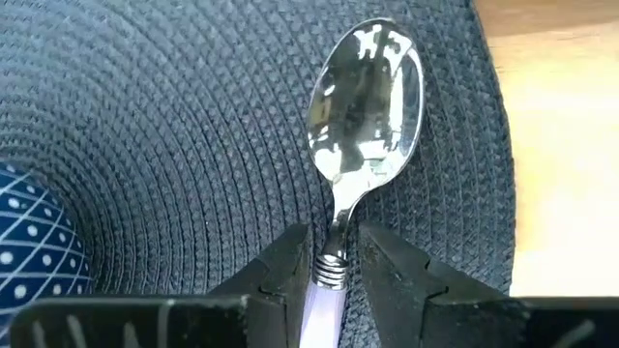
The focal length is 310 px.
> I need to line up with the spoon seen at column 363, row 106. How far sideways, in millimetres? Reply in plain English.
Roughly 6 mm right for the spoon seen at column 363, row 106.
